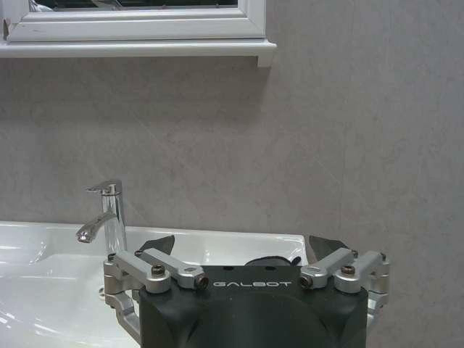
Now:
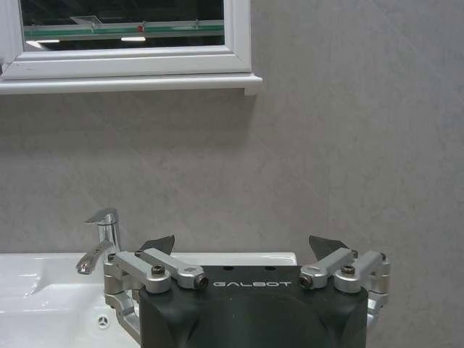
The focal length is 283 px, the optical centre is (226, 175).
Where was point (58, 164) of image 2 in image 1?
[65, 133]
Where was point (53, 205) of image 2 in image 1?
[59, 175]
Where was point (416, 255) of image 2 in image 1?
[435, 245]
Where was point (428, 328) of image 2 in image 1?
[442, 323]
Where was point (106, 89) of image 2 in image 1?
[113, 53]
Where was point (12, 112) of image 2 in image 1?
[21, 78]
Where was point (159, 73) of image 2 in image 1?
[167, 37]
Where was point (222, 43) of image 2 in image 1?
[235, 3]
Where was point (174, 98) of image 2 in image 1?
[184, 68]
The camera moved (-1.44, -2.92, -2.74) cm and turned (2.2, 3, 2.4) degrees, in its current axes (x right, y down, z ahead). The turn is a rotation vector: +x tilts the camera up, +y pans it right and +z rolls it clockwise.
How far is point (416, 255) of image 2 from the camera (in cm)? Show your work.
In image 1: (435, 245)
Lens distortion: small
Without the rotation = (435, 245) rotated by (-2.2, -3, -2.4) degrees = (418, 246)
Disparity in y = 246 − 255 = -9 px, too small to triangulate
Depth by eye ≈ 66.1 cm
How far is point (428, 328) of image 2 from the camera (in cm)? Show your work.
In image 1: (442, 323)
Lens distortion: small
Without the rotation = (442, 323) rotated by (-2.2, -3, -2.4) degrees = (429, 322)
Disparity in y = 322 − 328 = -6 px, too small to triangulate
Depth by eye ≈ 67.9 cm
